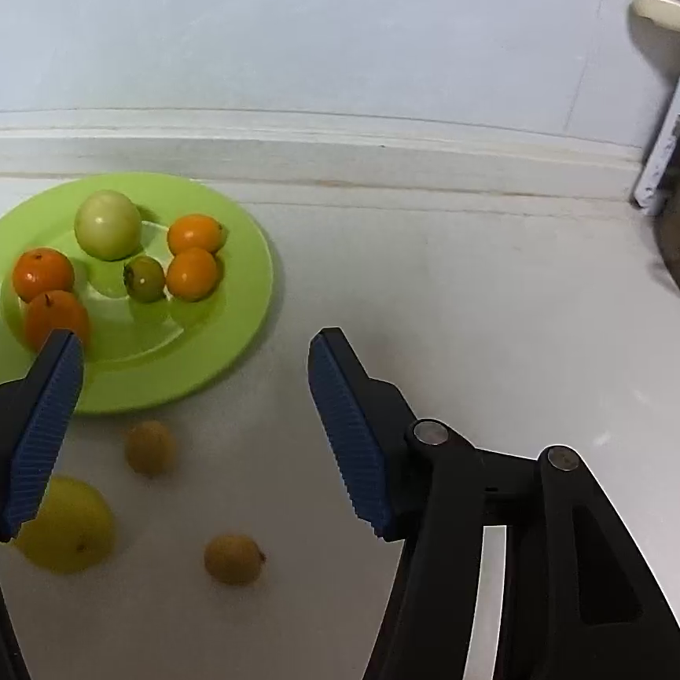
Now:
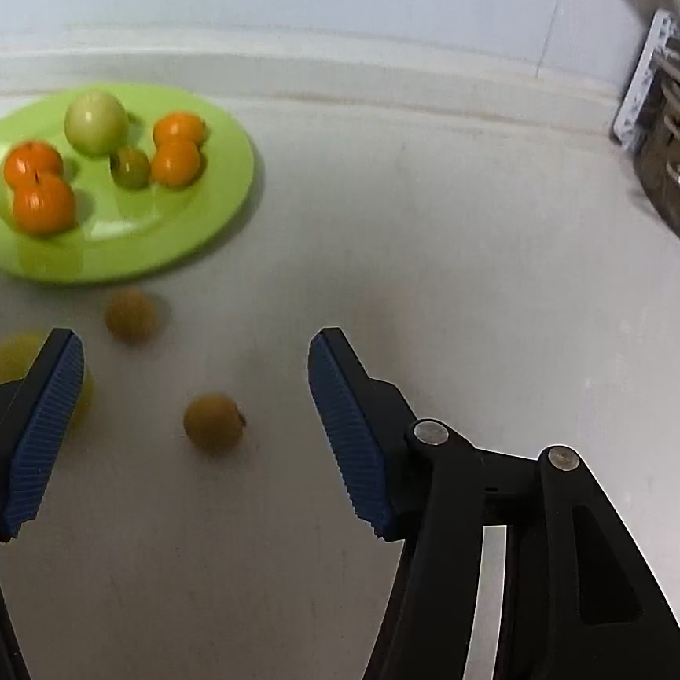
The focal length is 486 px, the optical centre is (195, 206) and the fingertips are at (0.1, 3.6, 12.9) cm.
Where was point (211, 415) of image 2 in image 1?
[231, 554]
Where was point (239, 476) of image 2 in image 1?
[258, 604]
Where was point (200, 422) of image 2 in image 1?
[220, 560]
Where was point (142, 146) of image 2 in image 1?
[156, 251]
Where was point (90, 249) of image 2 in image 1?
[105, 372]
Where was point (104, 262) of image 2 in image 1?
[121, 388]
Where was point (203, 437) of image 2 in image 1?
[222, 572]
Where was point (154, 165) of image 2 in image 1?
[169, 277]
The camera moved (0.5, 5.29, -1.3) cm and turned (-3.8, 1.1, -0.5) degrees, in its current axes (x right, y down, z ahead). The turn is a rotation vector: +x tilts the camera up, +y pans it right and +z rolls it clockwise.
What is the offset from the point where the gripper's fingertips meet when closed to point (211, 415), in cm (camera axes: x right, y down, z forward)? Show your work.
Match in image 1: (231, 554)
Lens distortion: too large to triangulate
Depth by eye: about 19.7 cm
Right of the camera: about 0.7 cm
Down from the camera: about 9.1 cm
From the fingertips = (right, down, depth) - fingertips = (0.7, 9.1, 19.7) - (0.1, 3.6, 12.9) = (0.6, 5.5, 6.8) cm
Between the fingers? no
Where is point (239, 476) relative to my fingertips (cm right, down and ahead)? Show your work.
Match in image 1: (258, 604)
Lens distortion: too large to triangulate
Depth by eye: about 19.6 cm
Right of the camera: about 2.0 cm
Down from the camera: about 12.3 cm
From the fingertips = (right, down, depth) - fingertips = (2.0, 12.3, 19.6) - (0.1, 3.6, 12.9) = (1.9, 8.7, 6.7) cm
Between the fingers? no
